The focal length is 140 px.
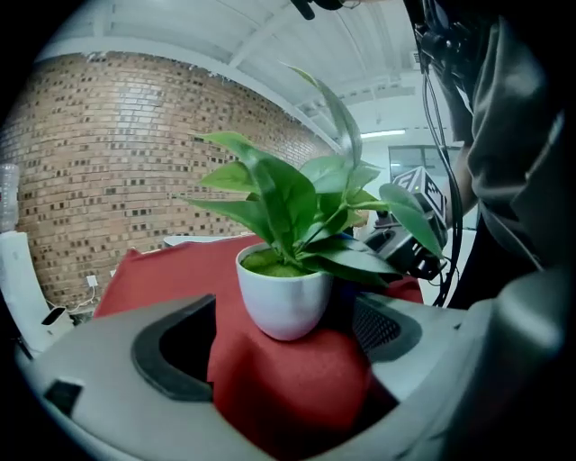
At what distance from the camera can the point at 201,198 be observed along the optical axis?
128.5cm

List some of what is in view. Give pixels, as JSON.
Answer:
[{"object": "leafy green plant", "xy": [297, 203]}, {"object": "red tablecloth", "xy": [171, 270]}, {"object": "white flower pot", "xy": [283, 301]}]

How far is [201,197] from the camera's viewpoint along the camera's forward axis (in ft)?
4.205
